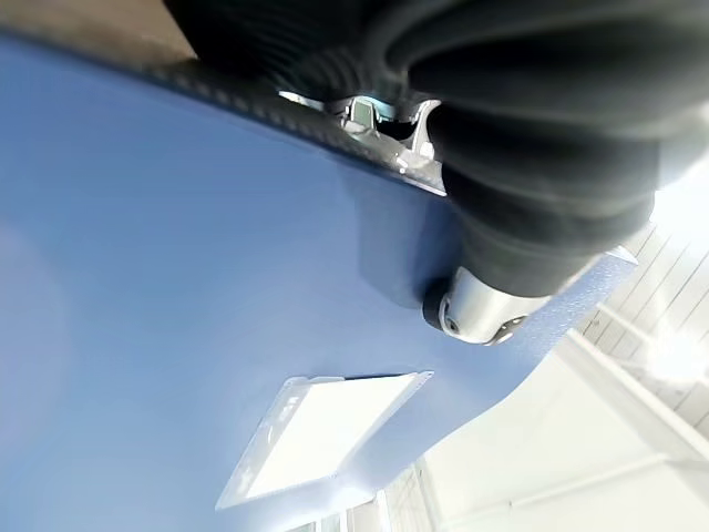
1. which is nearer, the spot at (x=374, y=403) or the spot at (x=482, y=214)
spot at (x=482, y=214)
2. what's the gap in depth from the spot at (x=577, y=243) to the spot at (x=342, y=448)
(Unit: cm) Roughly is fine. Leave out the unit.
11
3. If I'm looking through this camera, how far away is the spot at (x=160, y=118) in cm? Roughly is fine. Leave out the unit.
6
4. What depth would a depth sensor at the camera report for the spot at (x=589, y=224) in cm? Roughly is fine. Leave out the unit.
6
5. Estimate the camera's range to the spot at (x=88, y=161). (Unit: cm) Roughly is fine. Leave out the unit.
6
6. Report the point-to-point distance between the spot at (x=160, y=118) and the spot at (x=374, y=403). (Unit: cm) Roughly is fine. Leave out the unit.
13
